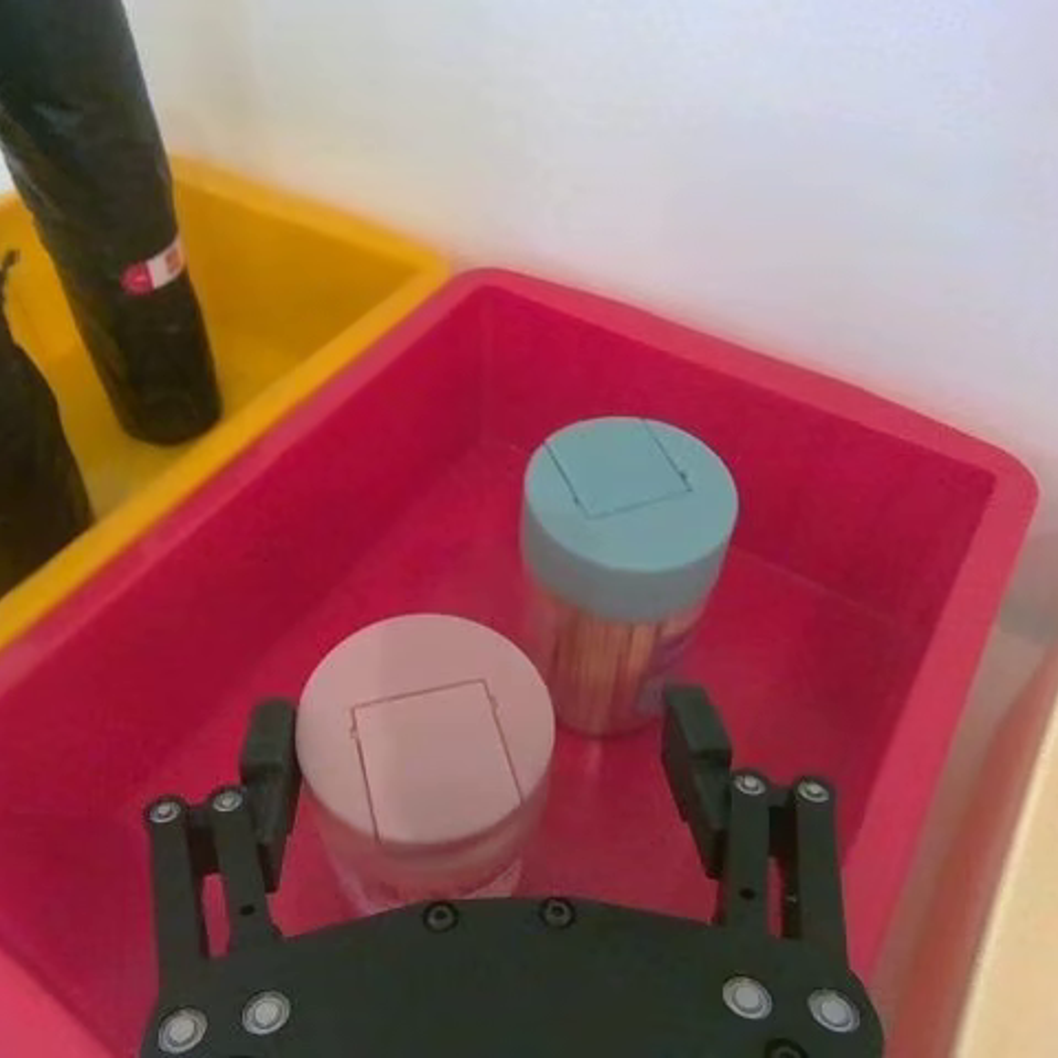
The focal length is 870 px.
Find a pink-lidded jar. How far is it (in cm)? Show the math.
Position in the image: (422, 774)
Edge pixels: (298, 757), (552, 757)
Size in pixels = 552 - 298 = 254 px
Real size ≈ 4.6 cm
Depth = focal length * real size / size in pixels = 870 * 4.6 / 254 = 15.8 cm
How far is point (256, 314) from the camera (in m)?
0.35
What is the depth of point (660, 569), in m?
0.19
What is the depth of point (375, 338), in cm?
26.5
